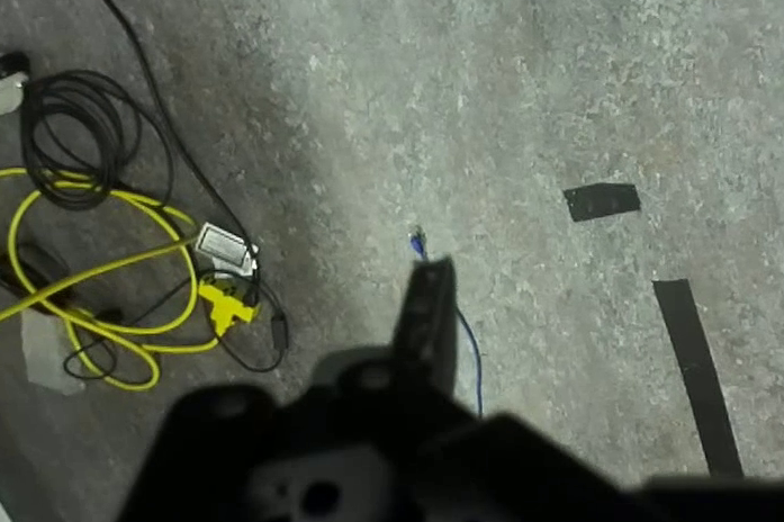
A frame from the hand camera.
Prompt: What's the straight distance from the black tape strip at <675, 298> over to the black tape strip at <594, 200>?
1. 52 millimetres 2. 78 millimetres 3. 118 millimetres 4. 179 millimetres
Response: 4

